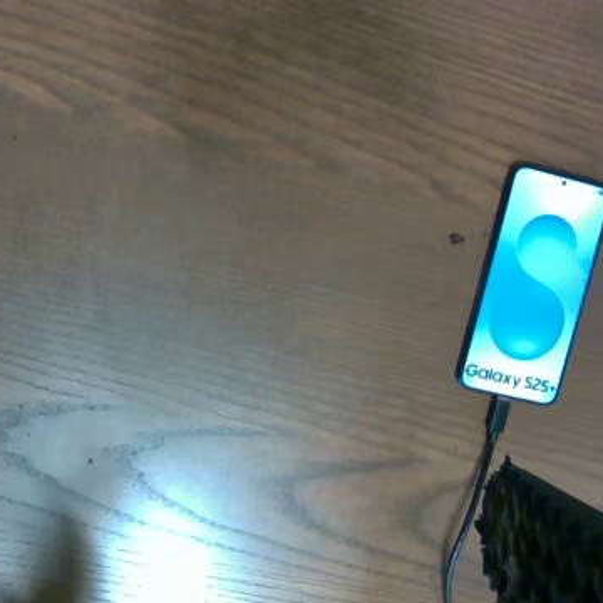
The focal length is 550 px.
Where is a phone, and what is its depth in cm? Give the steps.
Pixel: (550, 218)
Opposite edges: (504, 396), (563, 172)
Span in pixels = sqrt((563 - 504)^2 + (396 - 172)^2) = 232 px
Actual span ≈ 16.0 cm
Depth = focal length * actual span / span in pixels = 550 * 16.0 / 232 = 37.9 cm
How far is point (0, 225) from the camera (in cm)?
34.8
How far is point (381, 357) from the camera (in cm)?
37.9
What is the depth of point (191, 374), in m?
0.37
